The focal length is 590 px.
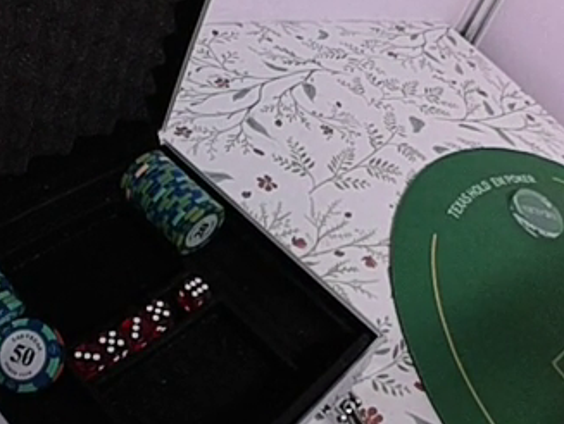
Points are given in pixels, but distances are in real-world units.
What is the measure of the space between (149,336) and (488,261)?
0.301m

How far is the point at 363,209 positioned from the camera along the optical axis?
0.473 metres

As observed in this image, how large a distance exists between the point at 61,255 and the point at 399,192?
29.3cm

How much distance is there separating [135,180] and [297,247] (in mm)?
127

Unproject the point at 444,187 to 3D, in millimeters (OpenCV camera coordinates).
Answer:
(149, -24, 529)

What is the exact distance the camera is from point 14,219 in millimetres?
311

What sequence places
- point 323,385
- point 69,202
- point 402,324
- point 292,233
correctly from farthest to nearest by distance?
1. point 292,233
2. point 402,324
3. point 69,202
4. point 323,385

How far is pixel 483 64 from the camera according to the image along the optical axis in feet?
2.565

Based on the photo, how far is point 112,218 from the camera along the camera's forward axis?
36.5 centimetres

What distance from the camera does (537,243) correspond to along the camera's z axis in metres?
0.519

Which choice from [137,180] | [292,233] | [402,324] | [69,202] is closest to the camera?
[69,202]

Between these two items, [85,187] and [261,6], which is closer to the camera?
[85,187]

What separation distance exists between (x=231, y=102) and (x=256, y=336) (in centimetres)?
25.3

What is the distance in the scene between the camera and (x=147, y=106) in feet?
1.256

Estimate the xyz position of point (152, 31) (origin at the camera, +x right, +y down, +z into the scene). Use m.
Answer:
(-0.076, -0.106, 0.330)

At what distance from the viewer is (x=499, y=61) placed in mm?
863

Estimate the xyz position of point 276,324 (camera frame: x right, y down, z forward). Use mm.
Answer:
(-3, 68, 348)

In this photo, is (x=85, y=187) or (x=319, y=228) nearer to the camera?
(x=85, y=187)

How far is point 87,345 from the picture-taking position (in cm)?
29.2

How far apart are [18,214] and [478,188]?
415 mm

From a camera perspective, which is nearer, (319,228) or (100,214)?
(100,214)

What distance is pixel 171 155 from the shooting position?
396mm

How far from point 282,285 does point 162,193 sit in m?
0.093
